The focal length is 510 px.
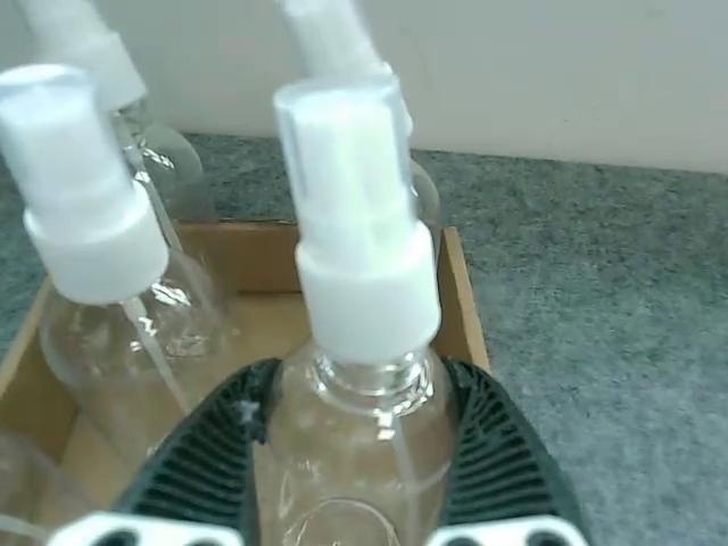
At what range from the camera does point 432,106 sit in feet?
1.02

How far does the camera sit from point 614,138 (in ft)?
1.04

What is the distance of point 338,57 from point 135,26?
0.768ft

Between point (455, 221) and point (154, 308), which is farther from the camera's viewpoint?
point (455, 221)

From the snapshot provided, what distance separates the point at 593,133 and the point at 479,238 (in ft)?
0.37

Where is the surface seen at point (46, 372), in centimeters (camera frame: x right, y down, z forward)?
(-11.3, 3.4, 17.6)

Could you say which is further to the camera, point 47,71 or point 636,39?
point 636,39

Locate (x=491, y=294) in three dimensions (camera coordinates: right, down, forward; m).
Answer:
(0.055, 0.010, 0.243)

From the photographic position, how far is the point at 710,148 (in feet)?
1.04

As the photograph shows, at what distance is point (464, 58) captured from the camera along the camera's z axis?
11.34 inches

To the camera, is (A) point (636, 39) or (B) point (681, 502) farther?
(A) point (636, 39)

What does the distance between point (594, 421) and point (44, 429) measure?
0.20m

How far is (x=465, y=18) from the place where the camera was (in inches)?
10.73

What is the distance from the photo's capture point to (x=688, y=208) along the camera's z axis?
291 mm

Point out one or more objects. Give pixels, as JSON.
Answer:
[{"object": "clear bottle", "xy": [358, 454]}]

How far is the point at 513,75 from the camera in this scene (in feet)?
0.96

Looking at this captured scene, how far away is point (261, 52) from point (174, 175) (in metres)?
0.17

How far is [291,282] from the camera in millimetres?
232
